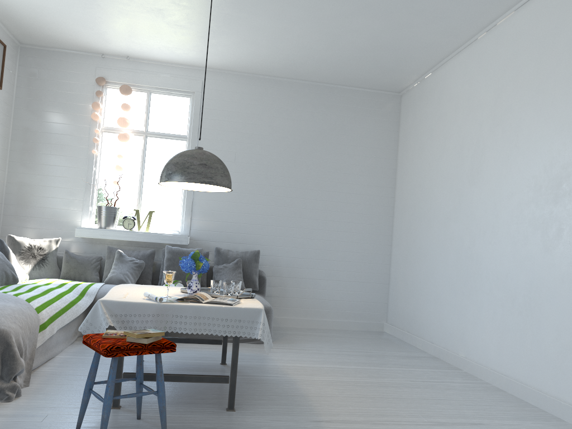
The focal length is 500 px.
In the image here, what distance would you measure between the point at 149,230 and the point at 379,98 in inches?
158

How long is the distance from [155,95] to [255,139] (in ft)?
5.20

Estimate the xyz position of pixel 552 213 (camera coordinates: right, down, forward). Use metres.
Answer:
(2.22, -0.08, 4.13)

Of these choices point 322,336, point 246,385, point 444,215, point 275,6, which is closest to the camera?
point 246,385

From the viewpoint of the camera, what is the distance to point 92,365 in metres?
2.90

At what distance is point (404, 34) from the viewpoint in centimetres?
565

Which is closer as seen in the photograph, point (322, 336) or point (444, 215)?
point (444, 215)

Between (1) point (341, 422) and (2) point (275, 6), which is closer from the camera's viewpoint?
(1) point (341, 422)

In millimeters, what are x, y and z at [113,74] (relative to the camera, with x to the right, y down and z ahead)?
(-2441, -2110, 7017)

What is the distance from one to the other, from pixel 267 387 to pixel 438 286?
2.84m

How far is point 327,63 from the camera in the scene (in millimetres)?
6695

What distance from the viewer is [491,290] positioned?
490 cm

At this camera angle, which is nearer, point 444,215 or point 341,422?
point 341,422

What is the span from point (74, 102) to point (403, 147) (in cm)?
479

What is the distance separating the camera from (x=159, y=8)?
5.45 meters

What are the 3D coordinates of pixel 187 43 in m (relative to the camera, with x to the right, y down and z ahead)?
(-1.27, -2.32, 6.37)

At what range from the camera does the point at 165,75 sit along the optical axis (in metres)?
7.15

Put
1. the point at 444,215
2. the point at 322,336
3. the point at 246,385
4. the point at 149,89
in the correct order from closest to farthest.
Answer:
the point at 246,385
the point at 444,215
the point at 322,336
the point at 149,89

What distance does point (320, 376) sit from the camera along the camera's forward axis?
4531 mm

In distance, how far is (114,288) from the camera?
4.06 metres

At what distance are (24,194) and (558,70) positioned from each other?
649cm

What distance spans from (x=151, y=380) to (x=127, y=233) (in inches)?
145

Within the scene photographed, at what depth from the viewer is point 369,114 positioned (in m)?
7.63
